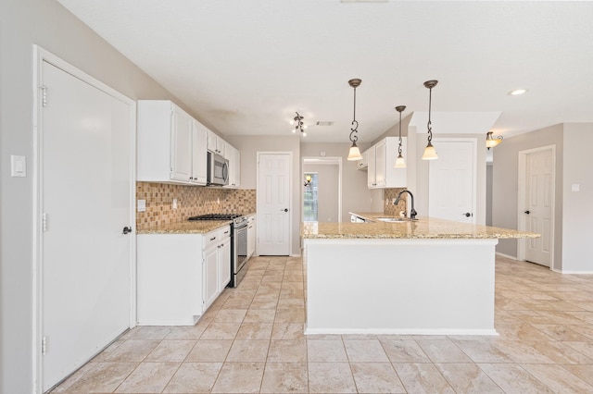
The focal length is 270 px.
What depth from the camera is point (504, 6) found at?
1.65 m

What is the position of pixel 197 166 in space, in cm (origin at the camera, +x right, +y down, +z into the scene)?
(-114, -35, 312)

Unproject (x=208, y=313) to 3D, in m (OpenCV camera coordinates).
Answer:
(-0.88, 1.16, 2.70)

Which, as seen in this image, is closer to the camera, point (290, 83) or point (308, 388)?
point (308, 388)

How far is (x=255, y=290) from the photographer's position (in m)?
3.34

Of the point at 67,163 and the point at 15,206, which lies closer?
the point at 15,206

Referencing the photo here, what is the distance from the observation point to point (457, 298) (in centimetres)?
231

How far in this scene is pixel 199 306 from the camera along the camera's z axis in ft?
8.03

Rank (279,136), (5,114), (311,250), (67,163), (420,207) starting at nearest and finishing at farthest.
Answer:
(5,114) < (67,163) < (311,250) < (420,207) < (279,136)

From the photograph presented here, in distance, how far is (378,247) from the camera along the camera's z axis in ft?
7.55

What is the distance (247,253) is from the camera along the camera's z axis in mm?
4234

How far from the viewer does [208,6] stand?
5.49 ft

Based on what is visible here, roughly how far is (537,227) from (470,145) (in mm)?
2061

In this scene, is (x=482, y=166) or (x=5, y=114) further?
(x=482, y=166)

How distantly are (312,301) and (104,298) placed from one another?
162 centimetres

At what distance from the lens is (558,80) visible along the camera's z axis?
2.71 metres

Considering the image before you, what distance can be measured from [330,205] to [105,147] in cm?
763

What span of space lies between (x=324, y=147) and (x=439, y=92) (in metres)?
3.00

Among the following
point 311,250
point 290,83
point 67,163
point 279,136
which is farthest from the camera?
point 279,136

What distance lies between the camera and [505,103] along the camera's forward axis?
11.0 feet

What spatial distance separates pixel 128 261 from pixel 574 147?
20.3 ft

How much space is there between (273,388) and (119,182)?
1914 mm

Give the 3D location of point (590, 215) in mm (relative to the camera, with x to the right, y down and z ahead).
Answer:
(4563, 295, 4188)
